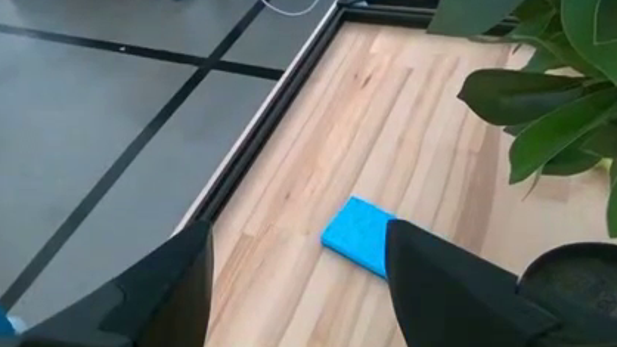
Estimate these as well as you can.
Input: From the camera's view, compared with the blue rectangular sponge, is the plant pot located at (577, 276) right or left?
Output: Right
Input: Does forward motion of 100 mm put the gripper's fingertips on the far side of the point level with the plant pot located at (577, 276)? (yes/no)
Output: No
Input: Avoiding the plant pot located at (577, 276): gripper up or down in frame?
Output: Up
